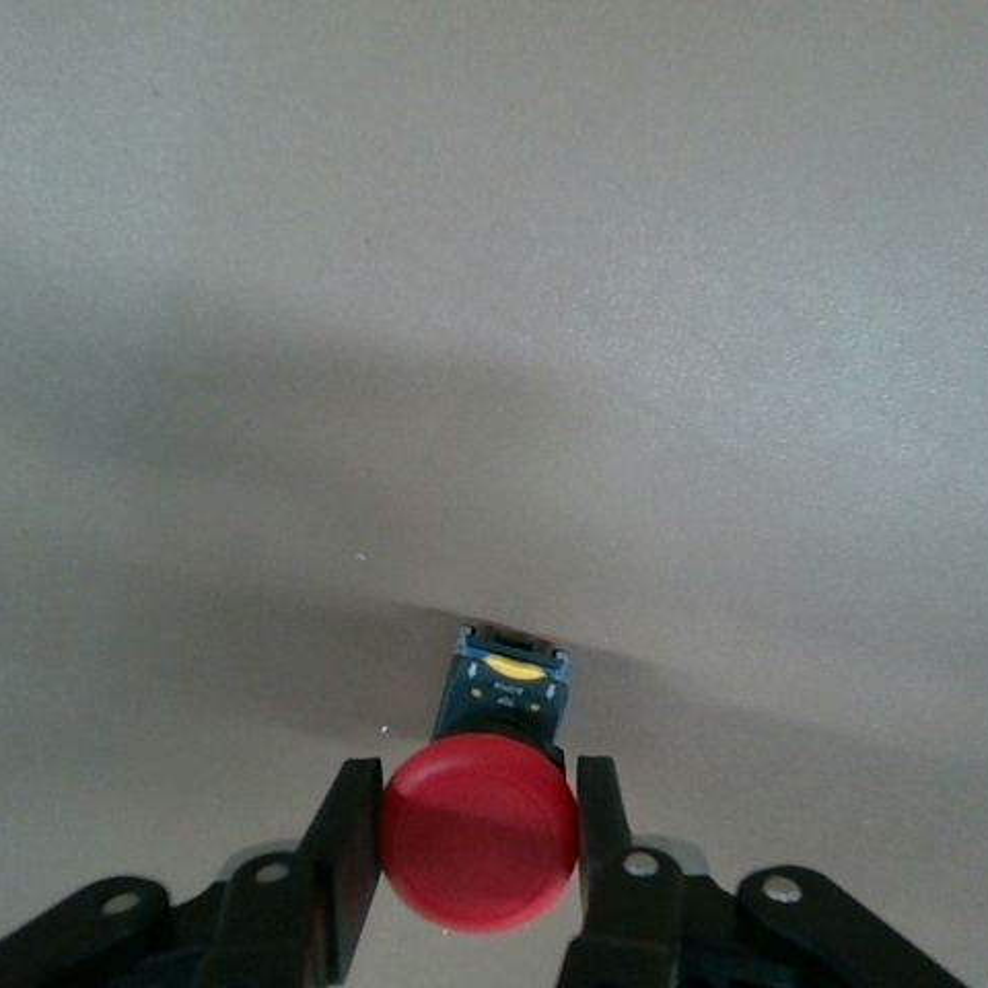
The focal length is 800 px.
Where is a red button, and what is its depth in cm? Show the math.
Location: (478, 814)
Endpoints: (478, 733), (478, 931)
Size in pixels = 931 - 733 = 198 px
Real size ≈ 3.4 cm
Depth = focal length · real size / size in pixels = 800 · 3.4 / 198 = 13.7 cm
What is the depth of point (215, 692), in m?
0.224
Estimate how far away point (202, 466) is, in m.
0.213
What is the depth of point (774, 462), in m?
0.215
